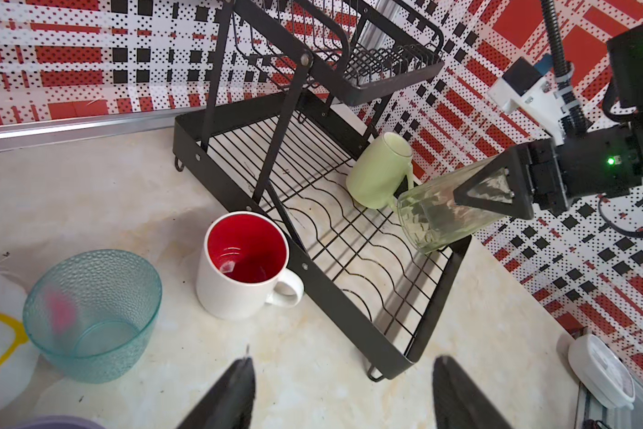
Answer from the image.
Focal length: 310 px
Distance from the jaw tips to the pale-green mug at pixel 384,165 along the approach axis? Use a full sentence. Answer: Projected onto the approach axis, the distance from the fingertips to the pale-green mug at pixel 384,165 comes to 39.0 cm.
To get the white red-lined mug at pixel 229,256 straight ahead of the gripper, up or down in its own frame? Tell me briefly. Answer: The gripper should go down.
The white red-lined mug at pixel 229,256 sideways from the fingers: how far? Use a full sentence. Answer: In the left-right direction, the white red-lined mug at pixel 229,256 is displaced from the claw by 13.3 cm left.
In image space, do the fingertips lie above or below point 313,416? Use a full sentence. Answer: The fingertips appear above point 313,416 in the picture.
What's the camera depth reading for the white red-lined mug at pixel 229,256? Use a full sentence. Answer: The white red-lined mug at pixel 229,256 sits 36.3 cm from the camera.
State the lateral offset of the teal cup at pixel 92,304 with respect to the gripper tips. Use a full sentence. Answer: Seen from the wrist camera, the teal cup at pixel 92,304 is offset from the fingertips by 21.6 cm left.
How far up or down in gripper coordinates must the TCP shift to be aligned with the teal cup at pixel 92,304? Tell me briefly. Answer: Go 10.7 cm down.
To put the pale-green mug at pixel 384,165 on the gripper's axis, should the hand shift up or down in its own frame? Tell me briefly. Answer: It's down.
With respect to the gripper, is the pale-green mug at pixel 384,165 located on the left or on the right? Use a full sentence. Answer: Relative to the end effector, the pale-green mug at pixel 384,165 falls on the right.
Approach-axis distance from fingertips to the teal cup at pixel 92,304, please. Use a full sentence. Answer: To be level with the teal cup at pixel 92,304, the gripper must still advance 13.6 cm.
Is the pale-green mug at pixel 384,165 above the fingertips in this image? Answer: Yes.
